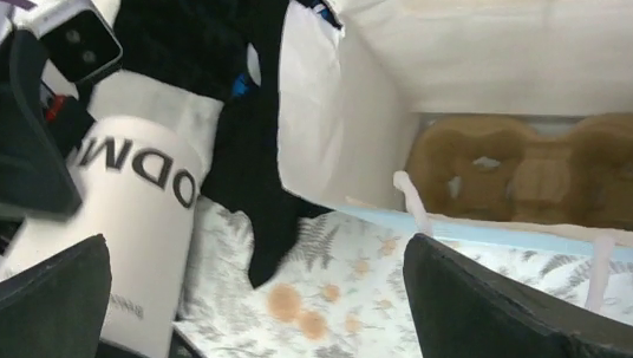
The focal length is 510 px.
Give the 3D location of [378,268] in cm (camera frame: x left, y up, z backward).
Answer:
(-6.0, -8.9, -51.9)

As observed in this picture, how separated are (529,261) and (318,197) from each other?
270mm

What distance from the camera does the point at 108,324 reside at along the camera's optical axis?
0.18 metres

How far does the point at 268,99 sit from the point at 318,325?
0.24 meters

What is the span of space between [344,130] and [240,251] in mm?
313

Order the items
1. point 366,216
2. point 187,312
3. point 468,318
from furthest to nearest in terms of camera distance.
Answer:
point 187,312 > point 366,216 > point 468,318

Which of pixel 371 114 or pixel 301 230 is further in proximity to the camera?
pixel 301 230

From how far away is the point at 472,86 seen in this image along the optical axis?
15.78 inches

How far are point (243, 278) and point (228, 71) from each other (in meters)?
0.23

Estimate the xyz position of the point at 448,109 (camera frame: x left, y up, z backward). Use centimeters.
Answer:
(-11.1, 5.9, -44.9)

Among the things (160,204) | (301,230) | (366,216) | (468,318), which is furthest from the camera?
(301,230)

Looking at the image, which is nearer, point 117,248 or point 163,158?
point 117,248

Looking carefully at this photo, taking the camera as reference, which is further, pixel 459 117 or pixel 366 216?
pixel 459 117

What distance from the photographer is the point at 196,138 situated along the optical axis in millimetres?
546

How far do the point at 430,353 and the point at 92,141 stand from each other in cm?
17.5

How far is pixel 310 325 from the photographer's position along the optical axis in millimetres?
540

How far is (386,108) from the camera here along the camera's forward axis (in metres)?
0.40

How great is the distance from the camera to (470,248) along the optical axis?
483mm

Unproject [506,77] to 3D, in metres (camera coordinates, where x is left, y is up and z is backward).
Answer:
(-0.132, 0.071, -0.375)

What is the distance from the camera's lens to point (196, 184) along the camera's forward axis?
24.8cm

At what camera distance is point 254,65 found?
1.804 feet

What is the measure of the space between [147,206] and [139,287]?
3.6 centimetres

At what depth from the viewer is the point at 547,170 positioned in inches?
16.39
